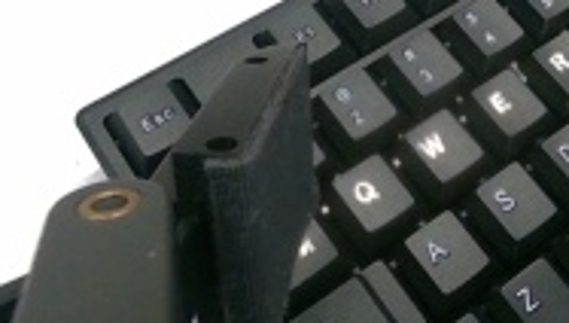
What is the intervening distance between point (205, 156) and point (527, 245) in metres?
0.082

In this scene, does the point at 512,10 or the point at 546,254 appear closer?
the point at 546,254

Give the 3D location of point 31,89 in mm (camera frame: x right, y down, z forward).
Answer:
(-61, -18, 178)

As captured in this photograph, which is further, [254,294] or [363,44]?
[363,44]

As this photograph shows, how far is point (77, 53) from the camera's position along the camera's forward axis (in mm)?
181

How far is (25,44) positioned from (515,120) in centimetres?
12.6

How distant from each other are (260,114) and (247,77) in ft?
0.040

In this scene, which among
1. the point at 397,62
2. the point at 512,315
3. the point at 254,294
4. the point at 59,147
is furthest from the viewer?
the point at 59,147

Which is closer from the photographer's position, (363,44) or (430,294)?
(430,294)

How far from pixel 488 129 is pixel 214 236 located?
0.277 ft

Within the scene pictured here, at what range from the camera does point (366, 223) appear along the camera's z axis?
0.136 meters

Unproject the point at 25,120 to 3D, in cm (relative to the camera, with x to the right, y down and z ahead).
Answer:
(-6.1, -1.0, 17.5)

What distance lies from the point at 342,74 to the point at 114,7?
7.0 cm

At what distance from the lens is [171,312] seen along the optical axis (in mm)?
64

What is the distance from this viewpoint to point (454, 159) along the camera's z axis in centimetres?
14.0

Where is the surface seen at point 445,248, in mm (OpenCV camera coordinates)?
(33, 18, 132)

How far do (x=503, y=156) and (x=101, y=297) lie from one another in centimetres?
10.1

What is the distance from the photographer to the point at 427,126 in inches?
5.66

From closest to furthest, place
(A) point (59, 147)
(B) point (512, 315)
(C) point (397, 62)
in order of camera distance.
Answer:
(B) point (512, 315) < (C) point (397, 62) < (A) point (59, 147)

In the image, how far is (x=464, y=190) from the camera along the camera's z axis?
0.140m

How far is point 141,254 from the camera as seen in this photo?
72 mm

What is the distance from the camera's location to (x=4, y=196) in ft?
0.550

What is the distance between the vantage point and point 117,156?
15.2 centimetres
